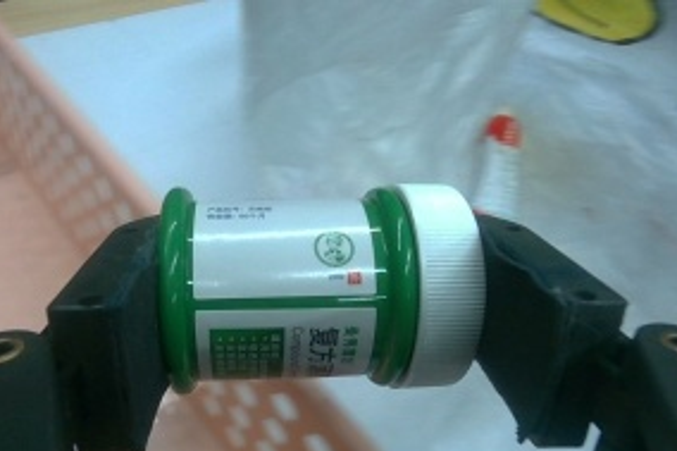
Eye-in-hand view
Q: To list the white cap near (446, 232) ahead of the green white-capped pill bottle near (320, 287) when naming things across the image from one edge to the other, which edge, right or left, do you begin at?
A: right
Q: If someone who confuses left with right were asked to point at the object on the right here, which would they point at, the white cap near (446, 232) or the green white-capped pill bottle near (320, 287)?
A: the green white-capped pill bottle
